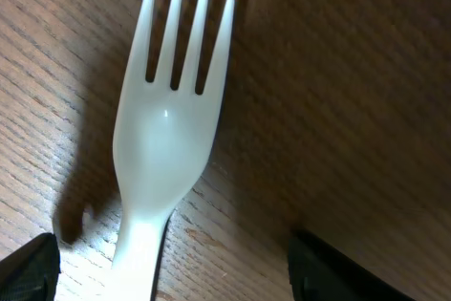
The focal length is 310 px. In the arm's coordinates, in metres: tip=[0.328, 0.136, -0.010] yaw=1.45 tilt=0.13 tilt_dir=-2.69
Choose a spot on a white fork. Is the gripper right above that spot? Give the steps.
White fork: at (167, 118)
Going straight down, the gripper lands at: (182, 237)
Error right in the picture ≈ -0.004 m
Error up in the picture ≈ 0.041 m
Picture right, in the arm's axes = (cos(yaw), sin(yaw)) = (cos(1.45), sin(1.45)) = (0.121, 0.993)
Picture up, in the arm's axes = (-sin(yaw), cos(yaw)) = (-0.993, 0.121)
Move = error right × picture right + error up × picture up = -0.004 × (0.121, 0.993) + 0.041 × (-0.993, 0.121) = (-0.041, 0.001) m
Target = tip + move = (0.328, 0.136) + (-0.041, 0.001) = (0.287, 0.137) m
Length of the move = √((-0.041)² + 0.001²) = 0.041 m
Lined up (within 0.02 m)? 0.041 ≥ 0.02, so no
